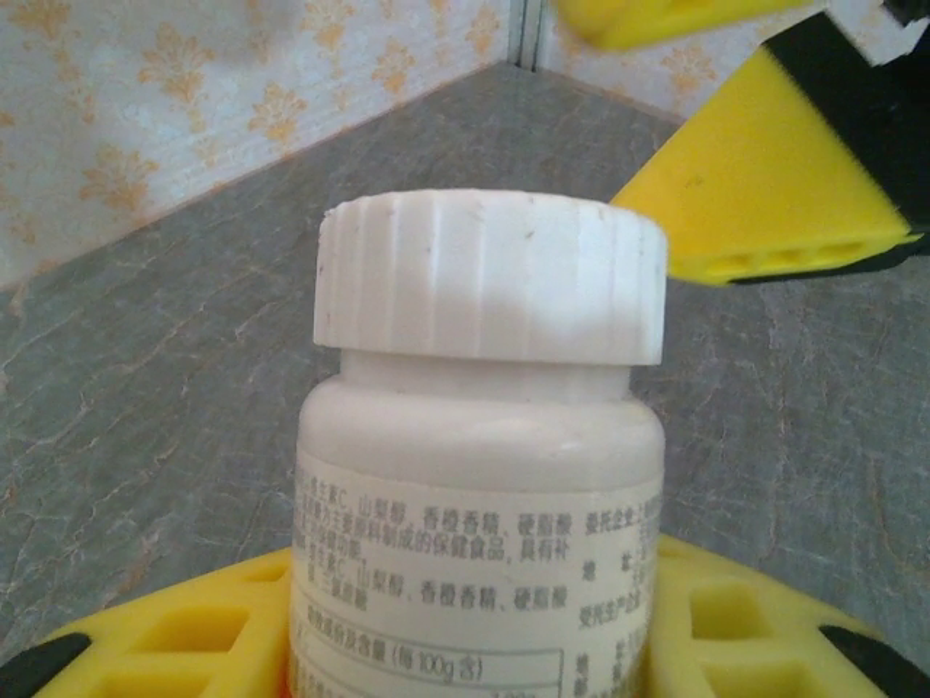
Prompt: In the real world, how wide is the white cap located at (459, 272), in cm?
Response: Approximately 1.5cm.

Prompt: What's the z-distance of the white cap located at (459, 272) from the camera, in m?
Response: About 0.052m.

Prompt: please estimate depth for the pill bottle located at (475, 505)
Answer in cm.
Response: Roughly 5.2cm.

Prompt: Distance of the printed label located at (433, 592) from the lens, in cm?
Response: Looks like 5.2cm.

